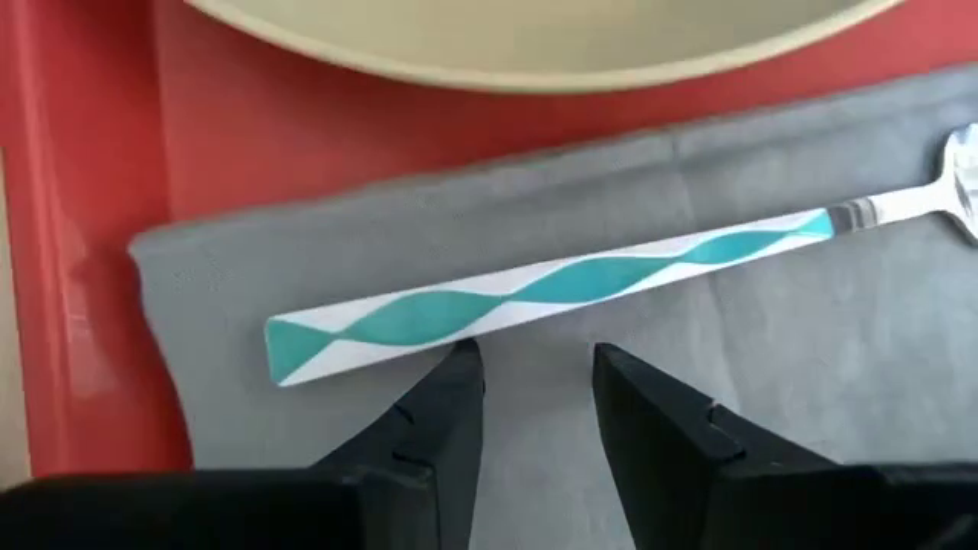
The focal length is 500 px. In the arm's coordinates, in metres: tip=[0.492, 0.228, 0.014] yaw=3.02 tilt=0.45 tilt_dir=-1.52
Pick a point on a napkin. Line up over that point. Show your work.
Napkin: pixel (764, 399)
Going straight down, the gripper lands at: (543, 360)
Offset right in the picture ≈ 0.049 m
Offset up in the picture ≈ -0.009 m
Picture right, in the arm's axes = (cos(yaw), sin(yaw)) = (cos(3.02), sin(3.02)) = (-0.993, 0.121)
Picture up, in the arm's axes = (-sin(yaw), cos(yaw)) = (-0.121, -0.993)
Move = offset right × picture right + offset up × picture up = 0.049 × (-0.993, 0.121) + (-0.009) × (-0.121, -0.993) = (-0.048, 0.015) m
New position = tip + move = (0.492, 0.228) + (-0.048, 0.015) = (0.444, 0.243) m
Distance to move = √((-0.048)² + 0.015²) = 0.050 m
Lined up to begin with (within 0.02 m)? 0.050 ≥ 0.02, so no
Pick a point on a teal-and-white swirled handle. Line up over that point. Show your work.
Teal-and-white swirled handle: pixel (534, 298)
Going straight down, the gripper lands at: (543, 360)
Offset right in the picture ≈ -0.003 m
Offset up in the picture ≈ 0.014 m
Picture right, in the arm's axes = (cos(yaw), sin(yaw)) = (cos(3.02), sin(3.02)) = (-0.993, 0.121)
Picture up, in the arm's axes = (-sin(yaw), cos(yaw)) = (-0.121, -0.993)
Move = offset right × picture right + offset up × picture up = -0.003 × (-0.993, 0.121) + 0.014 × (-0.121, -0.993) = (0.001, -0.014) m
New position = tip + move = (0.492, 0.228) + (0.001, -0.014) = (0.493, 0.214) m
Distance to move = √(0.001² + (-0.014)²) = 0.014 m
Lined up to begin with (within 0.02 m)? 0.014 < 0.02, so yes
